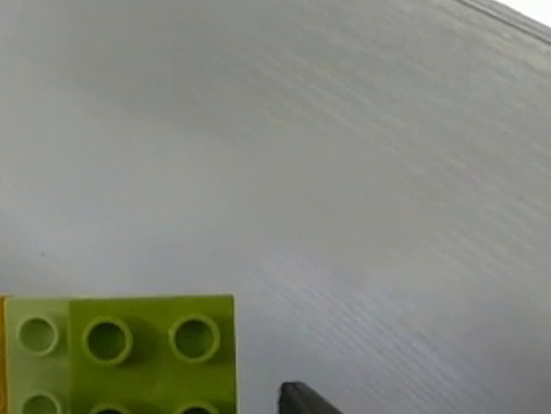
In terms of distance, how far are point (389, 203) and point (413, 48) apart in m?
0.052

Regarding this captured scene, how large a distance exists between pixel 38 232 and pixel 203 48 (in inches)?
5.14

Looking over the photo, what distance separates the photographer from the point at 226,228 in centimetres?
31.7

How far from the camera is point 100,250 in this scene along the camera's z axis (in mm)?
356

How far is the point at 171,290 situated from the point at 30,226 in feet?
0.306

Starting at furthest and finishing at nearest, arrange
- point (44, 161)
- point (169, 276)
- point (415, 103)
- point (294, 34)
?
point (44, 161) → point (169, 276) → point (294, 34) → point (415, 103)

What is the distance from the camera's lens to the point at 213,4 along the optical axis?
1.027 ft

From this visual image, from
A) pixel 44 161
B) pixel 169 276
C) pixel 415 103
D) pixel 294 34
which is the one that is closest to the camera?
pixel 415 103

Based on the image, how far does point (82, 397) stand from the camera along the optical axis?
5.89 inches

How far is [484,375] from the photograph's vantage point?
266mm

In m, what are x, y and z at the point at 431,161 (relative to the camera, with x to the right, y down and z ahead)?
(0.050, -0.014, 0.272)

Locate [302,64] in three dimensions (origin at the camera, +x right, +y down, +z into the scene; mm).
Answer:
(9, -51, 294)

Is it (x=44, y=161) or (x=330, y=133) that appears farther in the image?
(x=44, y=161)

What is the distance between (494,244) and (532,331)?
3.0 cm

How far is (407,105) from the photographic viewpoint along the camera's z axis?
0.275 meters

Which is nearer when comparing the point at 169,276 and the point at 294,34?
the point at 294,34

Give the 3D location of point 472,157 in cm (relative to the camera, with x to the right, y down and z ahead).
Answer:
(6.2, -1.5, 26.4)

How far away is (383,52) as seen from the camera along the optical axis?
0.912 feet

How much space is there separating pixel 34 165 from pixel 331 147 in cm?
16.1

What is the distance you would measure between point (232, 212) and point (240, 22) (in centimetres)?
7.3

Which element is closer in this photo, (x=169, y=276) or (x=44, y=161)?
(x=169, y=276)

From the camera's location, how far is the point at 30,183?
0.378m

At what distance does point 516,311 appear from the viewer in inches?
10.25
